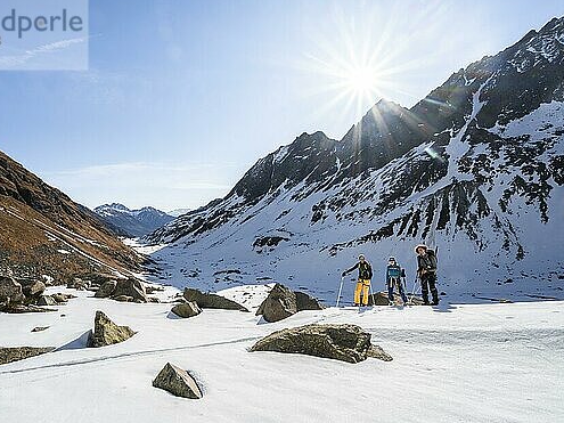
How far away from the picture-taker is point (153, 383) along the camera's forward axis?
248 inches

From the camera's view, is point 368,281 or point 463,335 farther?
point 368,281

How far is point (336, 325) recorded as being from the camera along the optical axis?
9701 mm

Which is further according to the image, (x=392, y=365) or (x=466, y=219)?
(x=466, y=219)

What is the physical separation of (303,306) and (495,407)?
11.9 metres

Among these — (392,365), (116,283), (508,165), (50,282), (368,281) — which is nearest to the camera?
(392,365)

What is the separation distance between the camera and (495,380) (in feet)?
24.8

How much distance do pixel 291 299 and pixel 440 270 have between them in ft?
136

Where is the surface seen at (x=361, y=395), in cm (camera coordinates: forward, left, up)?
(661, -137, -318)

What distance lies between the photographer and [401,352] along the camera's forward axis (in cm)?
963

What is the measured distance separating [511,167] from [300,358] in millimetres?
69649

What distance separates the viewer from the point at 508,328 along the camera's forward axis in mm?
10099

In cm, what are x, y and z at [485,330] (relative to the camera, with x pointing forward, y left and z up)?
(1021, -531, -310)

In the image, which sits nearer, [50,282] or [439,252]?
[50,282]

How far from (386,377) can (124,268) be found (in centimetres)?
5591

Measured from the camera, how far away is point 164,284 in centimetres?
4999

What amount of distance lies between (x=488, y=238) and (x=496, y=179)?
14.7m

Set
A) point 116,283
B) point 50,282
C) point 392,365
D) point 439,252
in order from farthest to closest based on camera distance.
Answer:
point 439,252
point 50,282
point 116,283
point 392,365

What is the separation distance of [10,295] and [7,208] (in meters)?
44.0

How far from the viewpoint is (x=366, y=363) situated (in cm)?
865

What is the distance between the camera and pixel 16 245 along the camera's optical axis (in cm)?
3833

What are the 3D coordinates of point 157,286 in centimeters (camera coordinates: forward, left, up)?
(4427, 1490, -901)

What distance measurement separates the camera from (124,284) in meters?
21.7
